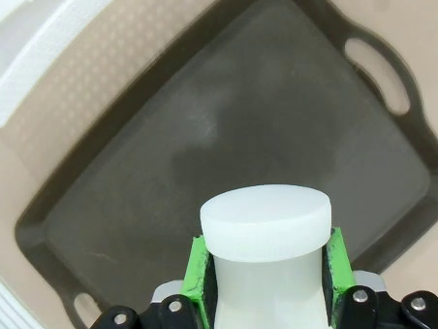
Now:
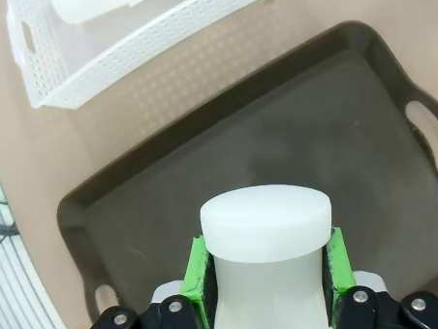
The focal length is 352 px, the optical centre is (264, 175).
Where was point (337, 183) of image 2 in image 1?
[284, 141]
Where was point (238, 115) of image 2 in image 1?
[165, 91]
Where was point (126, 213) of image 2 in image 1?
[79, 219]
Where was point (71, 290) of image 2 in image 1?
[51, 304]
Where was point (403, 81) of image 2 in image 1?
[337, 19]
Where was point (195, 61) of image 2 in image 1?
[107, 43]
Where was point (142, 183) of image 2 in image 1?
[86, 185]
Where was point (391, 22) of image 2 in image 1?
out of view
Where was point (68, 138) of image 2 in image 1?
[3, 156]
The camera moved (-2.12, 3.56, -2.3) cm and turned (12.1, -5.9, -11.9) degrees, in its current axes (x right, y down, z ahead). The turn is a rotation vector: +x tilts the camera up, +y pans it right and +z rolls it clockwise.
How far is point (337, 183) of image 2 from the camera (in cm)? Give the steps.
Same point in image 1: (284, 141)
Lens distortion: small
Corrected for the turn = (284, 141) rotated by (-12.1, 5.9, 11.9) degrees = (320, 224)
Parallax in y = 224 - 183 = 41 px
Pixels from centre = 224 - 175 = 49 px
Depth = (focal length · move down - pixels from centre · move ahead) / parallax = (352 · 3.56 - 49 · (-2.3)) / 41 = (1253.12 - (-112.7)) / 41 = 1365.82 / 41 = 33.3 cm
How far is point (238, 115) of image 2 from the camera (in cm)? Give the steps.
Same point in image 1: (165, 91)
Lens distortion: too large to triangulate
Estimated depth ≈ 34.7 cm
